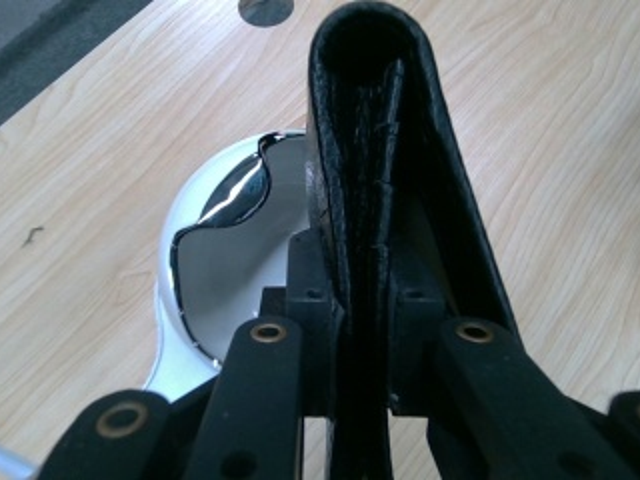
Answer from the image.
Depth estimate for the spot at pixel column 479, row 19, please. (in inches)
It's 14.6 inches away.
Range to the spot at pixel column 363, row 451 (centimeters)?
I'd say 8.8 centimeters.
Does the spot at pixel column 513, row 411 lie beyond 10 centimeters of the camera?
Nope.
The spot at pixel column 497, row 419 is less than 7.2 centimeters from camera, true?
Yep.
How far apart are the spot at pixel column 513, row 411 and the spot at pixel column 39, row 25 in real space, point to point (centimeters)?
The distance is about 144.0 centimeters.
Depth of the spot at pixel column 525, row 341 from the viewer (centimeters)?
Somewhere near 28.5 centimeters.
